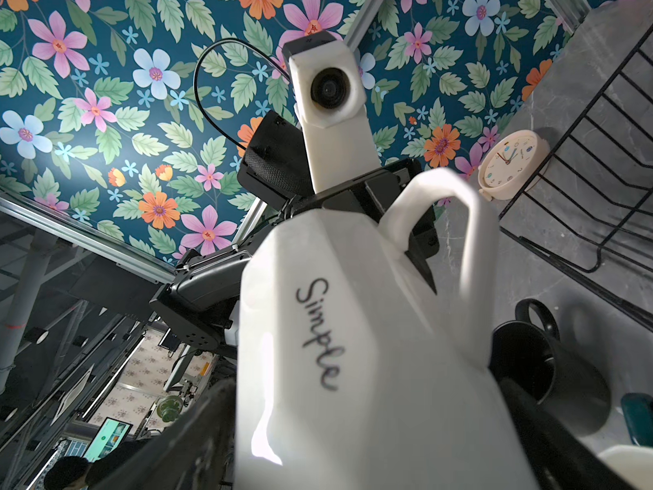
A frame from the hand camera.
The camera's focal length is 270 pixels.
Should you shift left or right to be lined up with the mug near 561,380? Use a full sentence. With respect to the fingers, the mug near 561,380 is located on the right.
How far ahead, along the approach direction, is the mug near 561,380 from the gripper fingers? A rough figure will do. Use a full sentence. Ignoring sideways offset, the mug near 561,380 is ahead of the fingertips along the gripper's axis by 100 mm.
